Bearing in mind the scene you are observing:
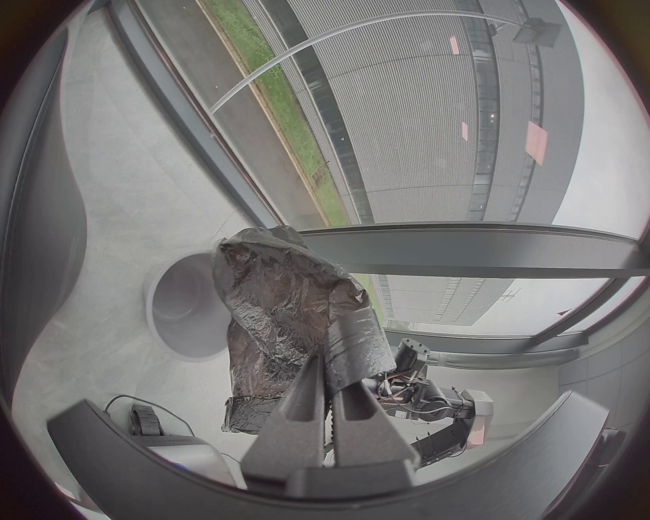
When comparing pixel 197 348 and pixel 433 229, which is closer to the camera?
pixel 197 348

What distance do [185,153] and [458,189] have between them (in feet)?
2.650

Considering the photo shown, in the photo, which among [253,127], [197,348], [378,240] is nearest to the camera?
[197,348]

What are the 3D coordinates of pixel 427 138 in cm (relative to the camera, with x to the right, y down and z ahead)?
(24.2, -28.9, 32.5)

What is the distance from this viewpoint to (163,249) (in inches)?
14.78

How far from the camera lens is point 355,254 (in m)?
0.588

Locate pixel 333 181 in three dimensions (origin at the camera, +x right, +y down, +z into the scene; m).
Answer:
(0.027, -0.246, 0.515)

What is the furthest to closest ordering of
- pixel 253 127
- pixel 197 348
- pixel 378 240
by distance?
pixel 378 240
pixel 253 127
pixel 197 348

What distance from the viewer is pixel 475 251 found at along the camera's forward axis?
0.445 meters

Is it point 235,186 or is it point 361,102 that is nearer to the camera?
point 361,102

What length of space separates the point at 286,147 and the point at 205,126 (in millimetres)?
276

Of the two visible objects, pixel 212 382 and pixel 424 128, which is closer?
pixel 424 128

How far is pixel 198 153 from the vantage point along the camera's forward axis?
426 mm

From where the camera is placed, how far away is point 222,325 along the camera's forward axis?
1.248 ft

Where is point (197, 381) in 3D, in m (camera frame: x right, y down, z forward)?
(-0.425, 0.404, 0.437)

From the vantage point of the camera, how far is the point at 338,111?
343mm

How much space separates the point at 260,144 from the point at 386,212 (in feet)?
1.509

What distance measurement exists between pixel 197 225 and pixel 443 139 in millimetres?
712

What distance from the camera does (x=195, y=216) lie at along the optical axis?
1.493 ft

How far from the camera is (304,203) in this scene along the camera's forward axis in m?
0.633

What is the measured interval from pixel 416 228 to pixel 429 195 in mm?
129

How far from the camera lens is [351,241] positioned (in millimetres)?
622

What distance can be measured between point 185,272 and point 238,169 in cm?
37.9
